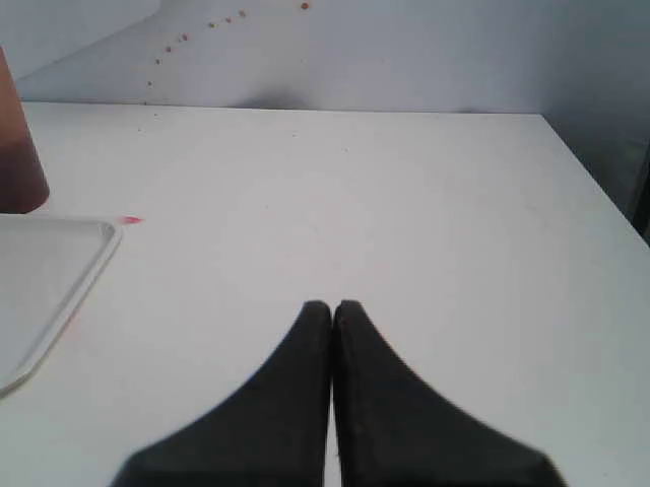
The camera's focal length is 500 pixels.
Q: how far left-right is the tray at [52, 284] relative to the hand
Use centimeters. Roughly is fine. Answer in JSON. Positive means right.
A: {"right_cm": -21}
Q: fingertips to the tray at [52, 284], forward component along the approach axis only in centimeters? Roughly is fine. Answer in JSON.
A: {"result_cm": 26}
